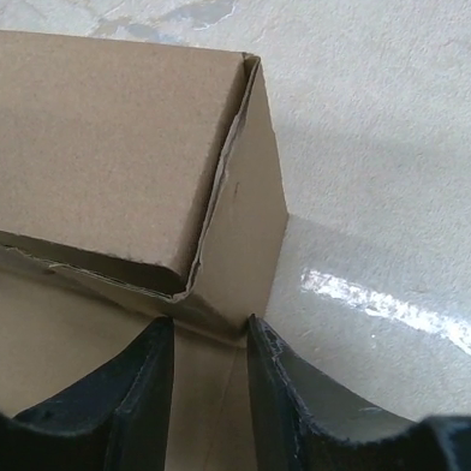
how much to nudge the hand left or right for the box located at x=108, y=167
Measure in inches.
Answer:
left 0.8 inches
